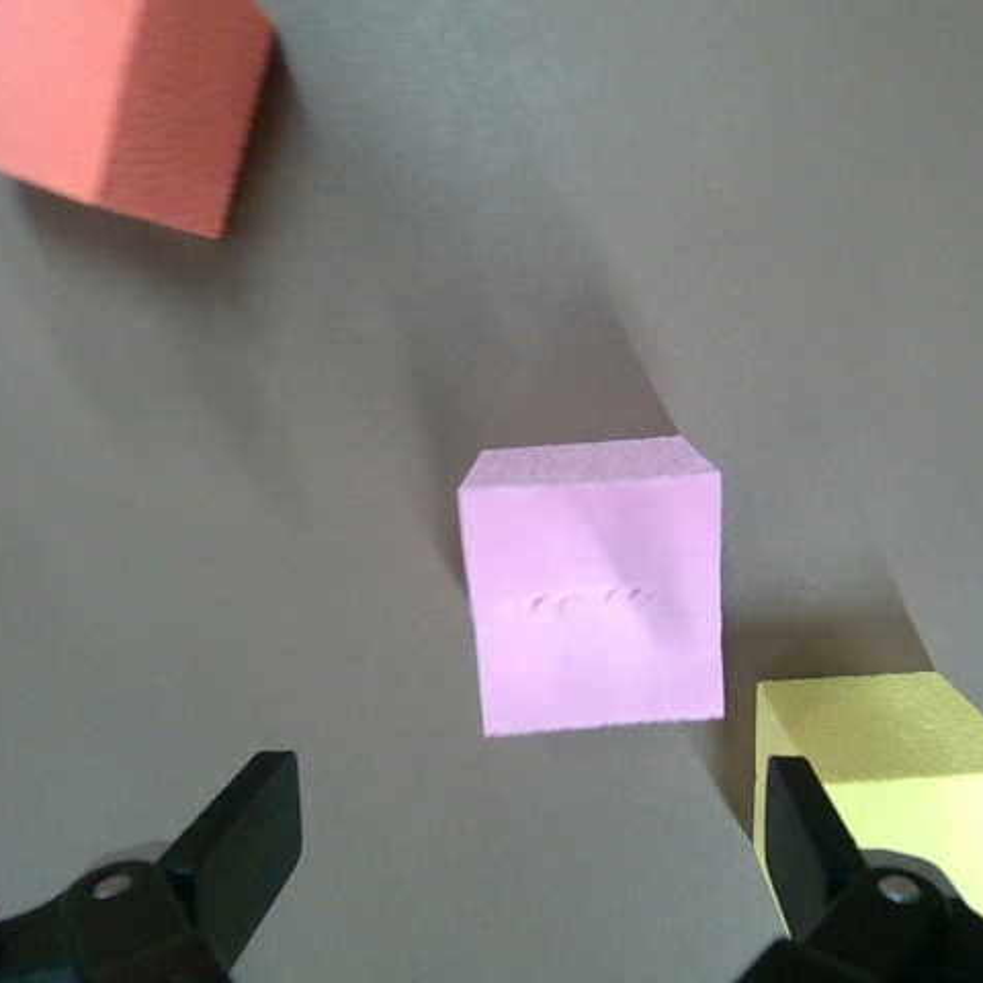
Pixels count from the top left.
Q: If the end effector should aim straight at the pink cube at 590,541, what in-plane move is needed, in millimeters?
A: right 12, up 51
Q: How far are the tips of the gripper jaws from the yellow block at 924,779, in millimeters? Just the number.
A: 105
Q: How far past the fingertips, in the pointing direction, is the pink cube at 590,541, in millimeters? Just the number.
A: 25
